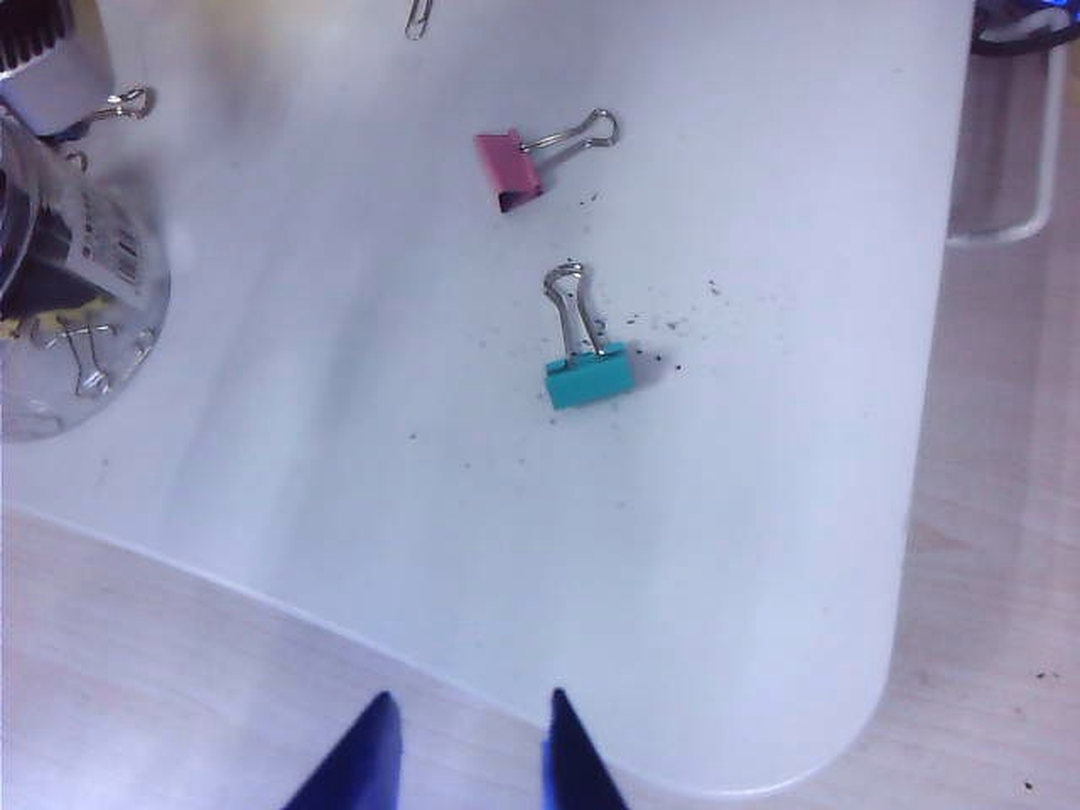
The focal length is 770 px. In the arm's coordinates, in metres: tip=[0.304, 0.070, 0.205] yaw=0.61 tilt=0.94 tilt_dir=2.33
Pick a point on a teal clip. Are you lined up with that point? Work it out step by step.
Teal clip: at (583, 378)
Spot straight below the gripper: (609, 704)
Offset right in the image ≈ -0.004 m
Offset up in the image ≈ 0.090 m
Image right, in the arm's axes = (cos(yaw), sin(yaw)) = (cos(0.61), sin(0.61)) = (0.820, 0.573)
Image up, in the arm's axes = (-sin(yaw), cos(yaw)) = (-0.573, 0.820)
Move = offset right * image right + offset up * image up = -0.004 * (0.820, 0.573) + 0.090 * (-0.573, 0.820) = (-0.055, 0.072) m
Goal = tip + move = (0.304, 0.070) + (-0.055, 0.072) = (0.249, 0.142) m
Distance to move = sqrt((-0.055)^2 + 0.072^2) = 0.091 m
Lined up (within 0.02 m)? 0.091 >= 0.02, so no
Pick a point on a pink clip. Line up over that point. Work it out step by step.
Pink clip: at (503, 152)
Spot straight below the gripper: (609, 704)
Offset right in the image ≈ -0.032 m
Offset up in the image ≈ 0.174 m
Image right, in the arm's axes = (cos(yaw), sin(yaw)) = (cos(0.61), sin(0.61)) = (0.820, 0.573)
Image up, in the arm's axes = (-sin(yaw), cos(yaw)) = (-0.573, 0.820)
Move = offset right * image right + offset up * image up = -0.032 * (0.820, 0.573) + 0.174 * (-0.573, 0.820) = (-0.126, 0.124) m
Goal = tip + move = (0.304, 0.070) + (-0.126, 0.124) = (0.178, 0.194) m
Distance to move = sqrt((-0.126)^2 + 0.124^2) = 0.177 m
Lined up before the move (within 0.02 m)? 0.177 >= 0.02, so no
